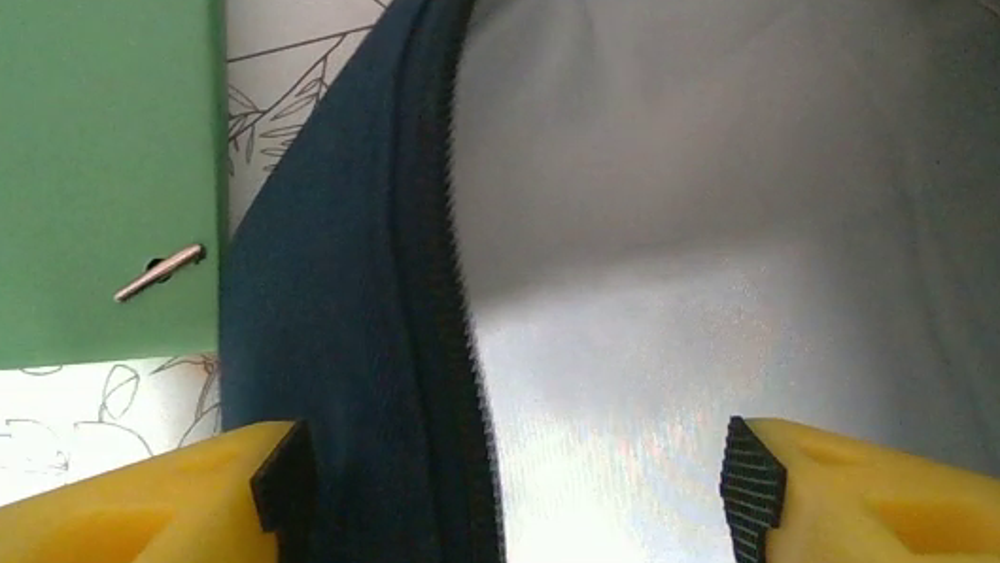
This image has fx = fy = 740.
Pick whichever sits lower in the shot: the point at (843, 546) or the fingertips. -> the point at (843, 546)
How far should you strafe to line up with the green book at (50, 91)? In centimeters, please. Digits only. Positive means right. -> -7.7
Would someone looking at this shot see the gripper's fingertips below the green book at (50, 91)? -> yes
